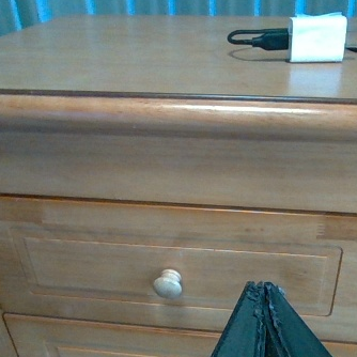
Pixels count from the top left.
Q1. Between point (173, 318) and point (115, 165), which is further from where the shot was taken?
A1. point (173, 318)

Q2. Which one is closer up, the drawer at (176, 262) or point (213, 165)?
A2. point (213, 165)

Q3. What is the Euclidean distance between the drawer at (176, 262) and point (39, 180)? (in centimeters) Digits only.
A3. 13.4

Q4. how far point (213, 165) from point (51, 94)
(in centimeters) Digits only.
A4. 12.8

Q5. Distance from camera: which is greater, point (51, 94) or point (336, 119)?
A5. point (51, 94)

